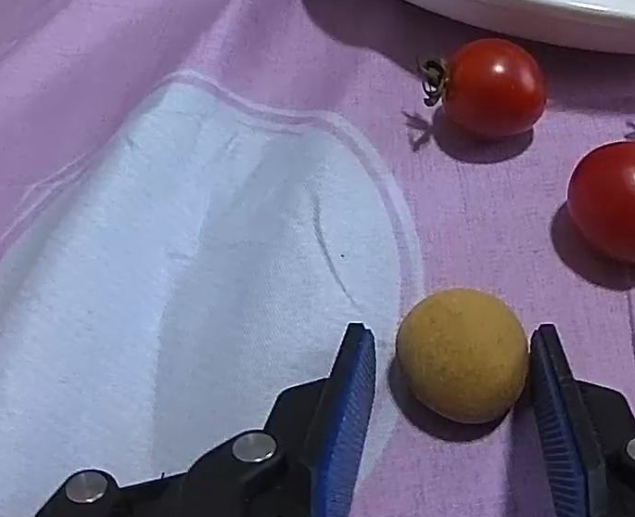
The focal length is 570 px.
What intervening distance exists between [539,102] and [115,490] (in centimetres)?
14.5

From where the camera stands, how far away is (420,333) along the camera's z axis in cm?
11.5

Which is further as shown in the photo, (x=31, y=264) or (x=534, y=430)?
(x=31, y=264)

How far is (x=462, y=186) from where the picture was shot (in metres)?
0.159

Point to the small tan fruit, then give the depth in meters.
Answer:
[463, 355], 0.109 meters

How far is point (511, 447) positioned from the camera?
4.59 inches

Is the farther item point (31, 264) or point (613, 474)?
point (31, 264)

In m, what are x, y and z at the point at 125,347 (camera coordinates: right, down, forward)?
(-0.051, 0.024, 0.143)

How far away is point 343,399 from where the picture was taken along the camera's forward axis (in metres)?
0.101

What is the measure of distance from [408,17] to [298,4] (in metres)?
0.047

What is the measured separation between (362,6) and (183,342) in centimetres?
15.2

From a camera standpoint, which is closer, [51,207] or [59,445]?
[59,445]

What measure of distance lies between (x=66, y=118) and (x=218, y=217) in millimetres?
92

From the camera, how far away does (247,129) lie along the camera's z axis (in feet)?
0.600

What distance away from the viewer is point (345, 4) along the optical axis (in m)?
0.219

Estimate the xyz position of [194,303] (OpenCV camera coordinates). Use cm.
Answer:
(-3.3, 1.2, 15.1)

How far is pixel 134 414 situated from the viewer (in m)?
0.135

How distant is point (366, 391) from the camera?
117 mm
